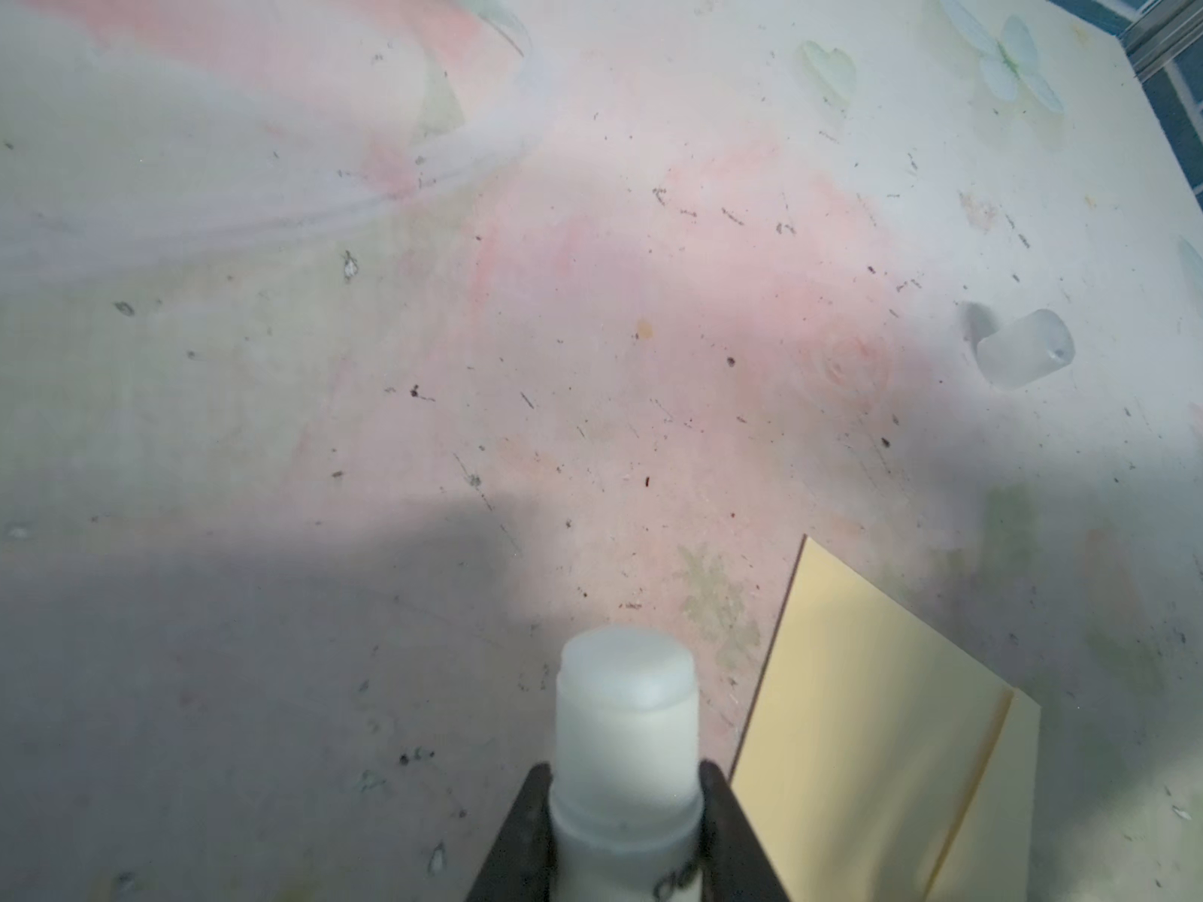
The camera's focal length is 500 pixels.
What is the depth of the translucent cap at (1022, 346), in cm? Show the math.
True size ≈ 2.5 cm
Edges: (1011, 323), (1038, 377)
Apparent size = sqrt((1038 - 1011)^2 + (377 - 323)^2) = 60 px
Depth = focal length * true size / apparent size = 500 * 2.5 / 60 = 20.8 cm
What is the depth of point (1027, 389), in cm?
23.9
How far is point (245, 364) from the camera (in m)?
0.119
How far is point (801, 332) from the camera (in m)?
0.191
